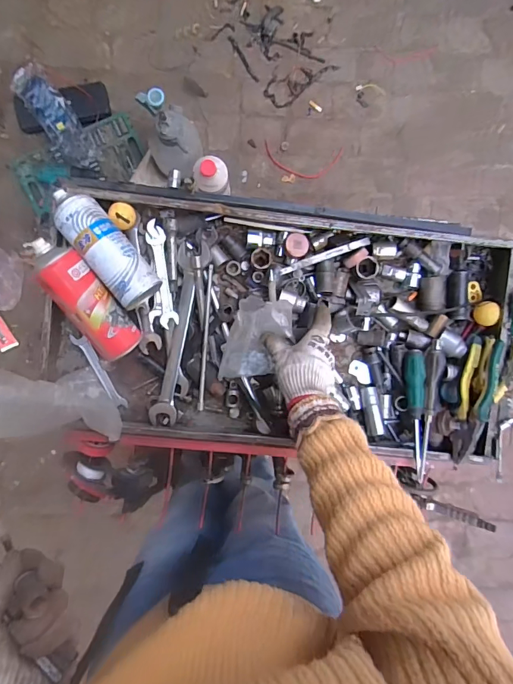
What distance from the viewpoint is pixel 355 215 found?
23.43 inches

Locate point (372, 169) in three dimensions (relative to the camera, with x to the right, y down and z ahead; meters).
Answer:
(0.354, -0.529, 1.255)

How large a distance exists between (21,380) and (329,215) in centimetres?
46.6

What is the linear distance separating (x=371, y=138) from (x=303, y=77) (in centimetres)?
27.9

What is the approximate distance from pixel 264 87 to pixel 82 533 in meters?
1.470

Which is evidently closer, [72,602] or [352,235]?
[352,235]

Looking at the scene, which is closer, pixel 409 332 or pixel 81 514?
pixel 409 332

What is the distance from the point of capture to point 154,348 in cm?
63.5

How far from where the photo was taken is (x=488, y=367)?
1.995 feet

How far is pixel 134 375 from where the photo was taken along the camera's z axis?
674 mm

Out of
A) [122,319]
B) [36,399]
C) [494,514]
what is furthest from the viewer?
[494,514]

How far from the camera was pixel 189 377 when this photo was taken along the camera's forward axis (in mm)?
633

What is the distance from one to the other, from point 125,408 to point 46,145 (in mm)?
1002

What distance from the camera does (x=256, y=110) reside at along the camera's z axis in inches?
49.45

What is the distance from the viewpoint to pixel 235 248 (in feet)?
2.081

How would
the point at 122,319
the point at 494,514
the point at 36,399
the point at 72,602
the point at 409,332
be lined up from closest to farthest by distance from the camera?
the point at 36,399 → the point at 122,319 → the point at 409,332 → the point at 72,602 → the point at 494,514

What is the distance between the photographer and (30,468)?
4.368ft

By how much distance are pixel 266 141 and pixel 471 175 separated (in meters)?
0.638

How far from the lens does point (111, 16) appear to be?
123.9cm

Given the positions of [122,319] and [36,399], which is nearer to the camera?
[36,399]

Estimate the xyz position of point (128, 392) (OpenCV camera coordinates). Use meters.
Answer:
(-0.206, 0.081, 0.659)

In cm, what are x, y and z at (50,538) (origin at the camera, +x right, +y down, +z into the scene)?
(-64.4, 61.4, 127.9)

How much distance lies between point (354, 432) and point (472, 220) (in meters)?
1.084
